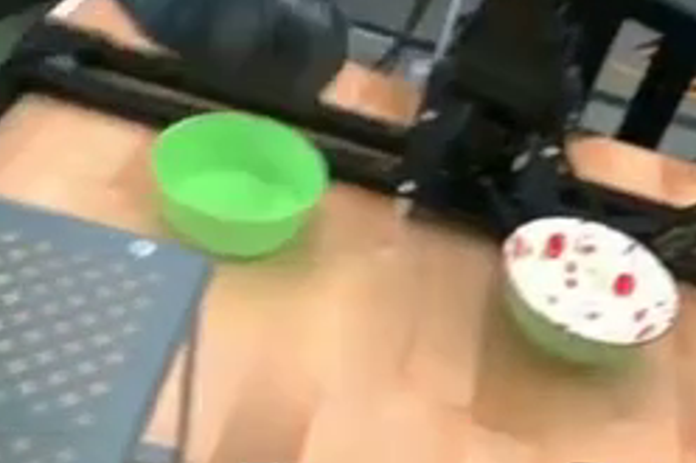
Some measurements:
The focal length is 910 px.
The estimated width of the green bowl @ (239,169) is 12 cm.
